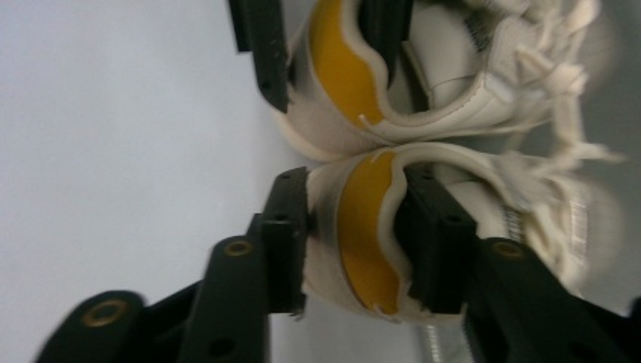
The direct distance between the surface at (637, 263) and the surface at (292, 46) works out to twenty-six centimetres.
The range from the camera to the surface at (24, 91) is fourteen centimetres.
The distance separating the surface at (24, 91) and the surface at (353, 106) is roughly fourteen centimetres.
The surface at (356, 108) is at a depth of ten centimetres.
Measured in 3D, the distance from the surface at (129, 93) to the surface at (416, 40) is twelve centimetres.
